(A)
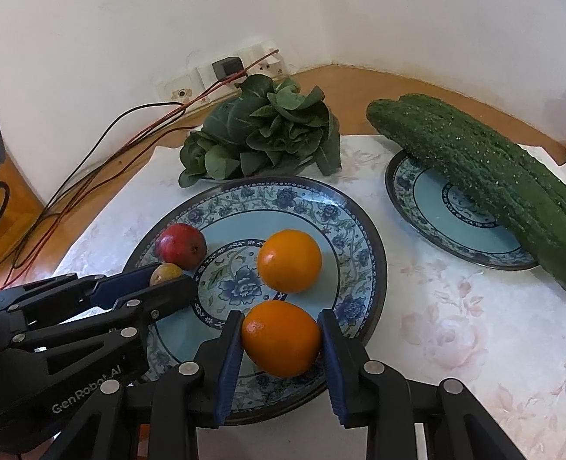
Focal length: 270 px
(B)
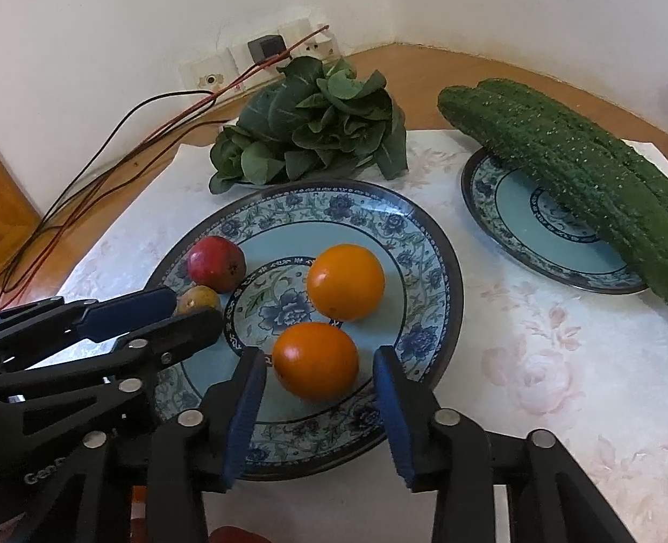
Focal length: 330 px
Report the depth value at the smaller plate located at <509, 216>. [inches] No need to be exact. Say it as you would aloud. seven inches
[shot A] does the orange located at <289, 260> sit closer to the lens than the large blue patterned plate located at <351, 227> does yes
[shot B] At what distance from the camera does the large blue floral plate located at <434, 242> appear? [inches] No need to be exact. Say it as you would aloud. six inches
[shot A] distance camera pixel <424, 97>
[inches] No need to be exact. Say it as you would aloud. eight inches
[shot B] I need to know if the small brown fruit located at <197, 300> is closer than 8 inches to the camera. yes
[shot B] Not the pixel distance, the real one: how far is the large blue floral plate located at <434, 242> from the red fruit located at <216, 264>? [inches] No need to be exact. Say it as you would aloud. four inches
